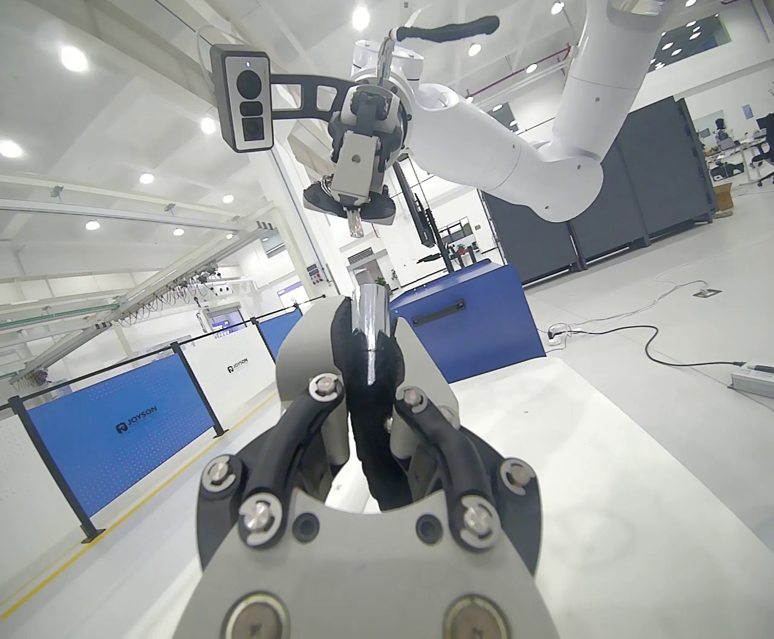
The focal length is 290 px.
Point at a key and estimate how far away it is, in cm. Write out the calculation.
Location: (356, 224)
Edge pixels: (351, 210), (358, 238)
Span in the image = √((358 - 351)² + (238 - 210)²) = 29 px
True span ≈ 1.7 cm
Depth = focal length × true span / span in the image = 290 × 1.7 / 29 = 17.0 cm
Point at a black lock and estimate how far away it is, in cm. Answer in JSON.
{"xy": [373, 417], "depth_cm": 11.0}
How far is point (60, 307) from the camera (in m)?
4.931
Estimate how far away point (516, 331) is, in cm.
68.6
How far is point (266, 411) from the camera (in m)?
3.502
